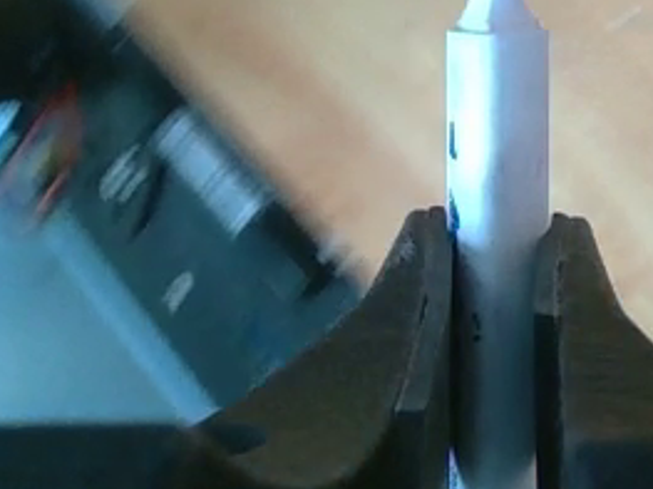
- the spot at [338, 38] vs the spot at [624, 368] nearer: the spot at [624, 368]
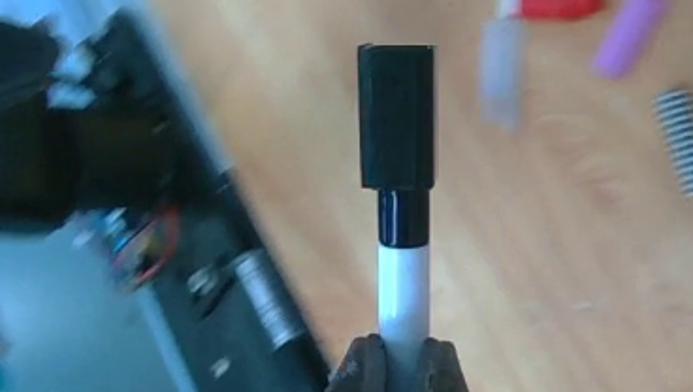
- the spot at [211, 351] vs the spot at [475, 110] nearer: the spot at [475, 110]
